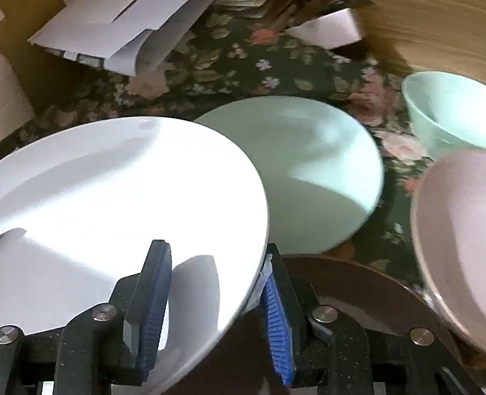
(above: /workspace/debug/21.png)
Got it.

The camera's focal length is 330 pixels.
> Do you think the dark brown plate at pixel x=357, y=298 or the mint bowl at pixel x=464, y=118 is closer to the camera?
dark brown plate
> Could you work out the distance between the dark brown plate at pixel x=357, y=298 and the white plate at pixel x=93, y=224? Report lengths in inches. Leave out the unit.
6.1
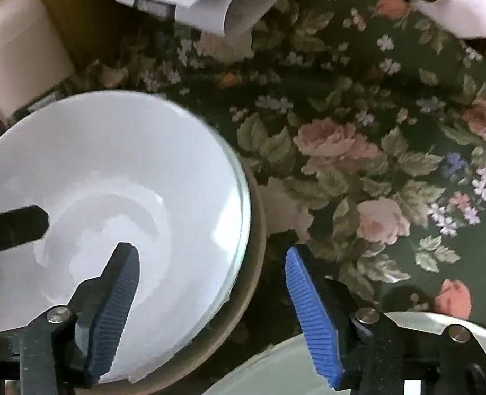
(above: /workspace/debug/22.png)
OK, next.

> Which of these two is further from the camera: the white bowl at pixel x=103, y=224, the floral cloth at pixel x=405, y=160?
floral cloth
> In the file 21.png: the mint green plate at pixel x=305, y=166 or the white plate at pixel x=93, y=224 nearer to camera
white plate
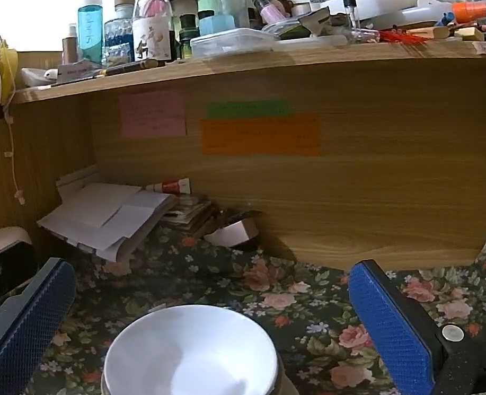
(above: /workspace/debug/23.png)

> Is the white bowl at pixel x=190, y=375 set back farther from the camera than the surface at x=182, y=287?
No
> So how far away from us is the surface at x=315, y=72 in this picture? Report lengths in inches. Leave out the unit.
18.4
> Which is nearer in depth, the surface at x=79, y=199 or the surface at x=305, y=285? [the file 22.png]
surface at x=305, y=285
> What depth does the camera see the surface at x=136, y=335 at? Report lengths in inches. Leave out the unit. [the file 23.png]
11.2
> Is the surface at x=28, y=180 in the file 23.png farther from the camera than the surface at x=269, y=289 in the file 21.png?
Yes
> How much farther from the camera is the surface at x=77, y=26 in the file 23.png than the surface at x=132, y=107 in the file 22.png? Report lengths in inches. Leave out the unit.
10.8
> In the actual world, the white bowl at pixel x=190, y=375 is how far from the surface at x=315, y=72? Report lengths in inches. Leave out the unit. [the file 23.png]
17.1
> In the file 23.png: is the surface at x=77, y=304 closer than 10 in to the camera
No
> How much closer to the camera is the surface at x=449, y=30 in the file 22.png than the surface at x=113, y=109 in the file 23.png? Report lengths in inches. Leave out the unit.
16.3
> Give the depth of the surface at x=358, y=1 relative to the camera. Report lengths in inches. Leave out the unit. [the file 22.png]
7.0
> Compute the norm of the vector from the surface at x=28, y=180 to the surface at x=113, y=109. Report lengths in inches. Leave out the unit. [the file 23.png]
8.8
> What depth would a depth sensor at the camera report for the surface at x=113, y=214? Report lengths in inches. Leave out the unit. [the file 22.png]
6.9
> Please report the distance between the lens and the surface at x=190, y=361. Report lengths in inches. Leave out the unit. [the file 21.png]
3.6
